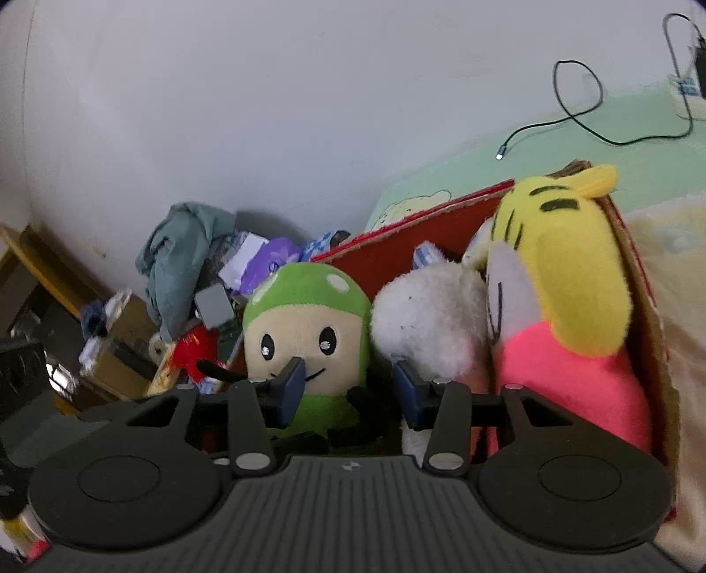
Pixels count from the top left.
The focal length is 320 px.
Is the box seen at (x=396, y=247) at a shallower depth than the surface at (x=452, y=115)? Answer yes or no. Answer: yes
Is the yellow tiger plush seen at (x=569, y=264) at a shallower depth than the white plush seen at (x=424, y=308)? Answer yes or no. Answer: yes
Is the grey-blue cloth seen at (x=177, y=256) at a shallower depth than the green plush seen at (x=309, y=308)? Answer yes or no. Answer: no
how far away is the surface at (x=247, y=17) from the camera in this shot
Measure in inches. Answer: Its depth is about 16.9 in.
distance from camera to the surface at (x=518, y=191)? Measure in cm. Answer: Estimated at 14.0 cm.
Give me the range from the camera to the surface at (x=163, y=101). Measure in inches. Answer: I'd estimate 23.9 in.
